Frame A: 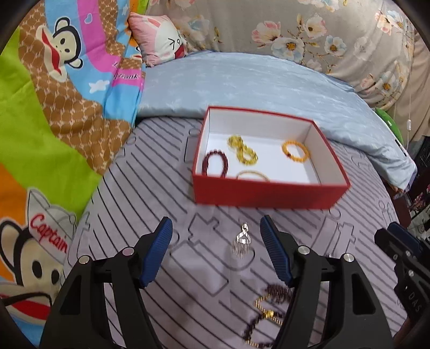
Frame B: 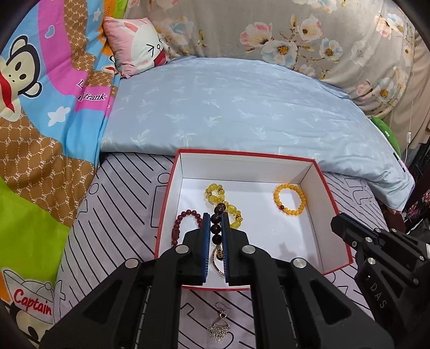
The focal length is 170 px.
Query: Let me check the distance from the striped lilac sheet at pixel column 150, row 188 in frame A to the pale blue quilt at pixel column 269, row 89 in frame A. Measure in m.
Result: ~0.479 meters
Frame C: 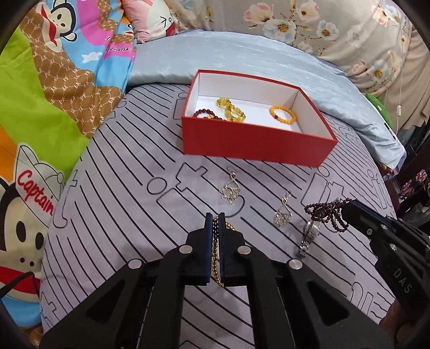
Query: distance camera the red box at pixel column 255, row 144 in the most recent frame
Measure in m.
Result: 0.214 meters.
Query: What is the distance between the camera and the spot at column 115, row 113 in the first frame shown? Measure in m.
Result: 0.336 meters from the camera.
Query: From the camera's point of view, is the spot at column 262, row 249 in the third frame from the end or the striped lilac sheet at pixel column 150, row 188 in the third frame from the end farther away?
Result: My answer is the striped lilac sheet at pixel column 150, row 188 in the third frame from the end.
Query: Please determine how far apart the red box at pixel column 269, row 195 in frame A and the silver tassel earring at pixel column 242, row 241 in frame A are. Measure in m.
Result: Best guess: 0.070 meters.
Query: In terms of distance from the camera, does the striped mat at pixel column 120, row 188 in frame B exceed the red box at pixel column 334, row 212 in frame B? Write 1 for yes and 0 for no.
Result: 1
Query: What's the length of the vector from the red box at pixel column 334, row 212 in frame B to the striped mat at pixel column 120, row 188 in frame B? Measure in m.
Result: Somewhere around 0.343 meters.
